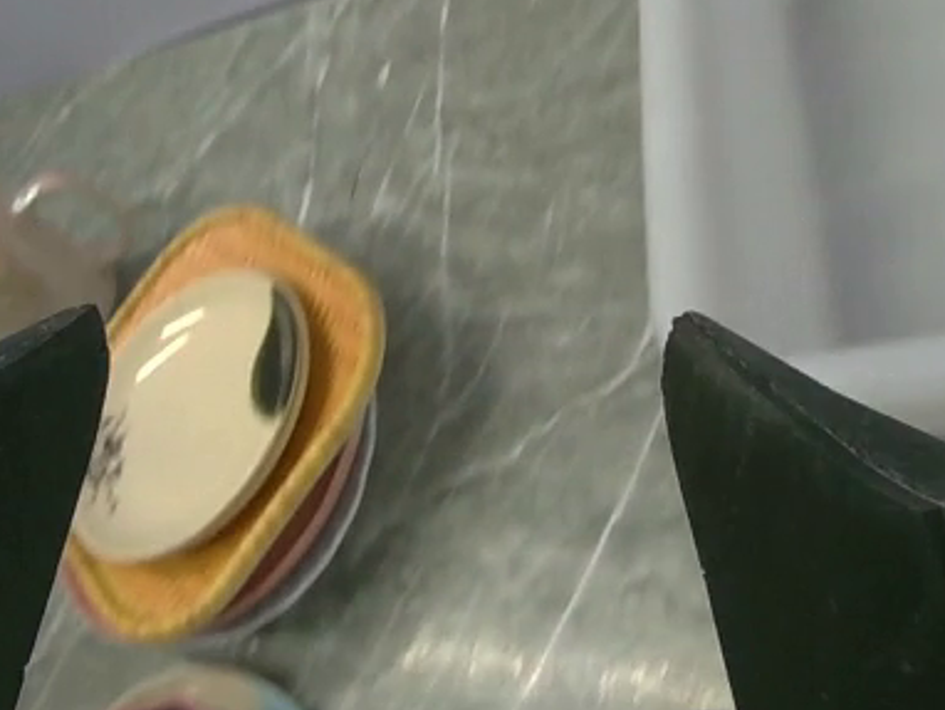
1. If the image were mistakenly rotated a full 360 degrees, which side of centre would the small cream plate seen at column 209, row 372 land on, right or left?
left
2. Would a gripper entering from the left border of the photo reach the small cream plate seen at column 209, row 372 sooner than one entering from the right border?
yes
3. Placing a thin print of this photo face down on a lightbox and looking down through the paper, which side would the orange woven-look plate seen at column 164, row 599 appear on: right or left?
right
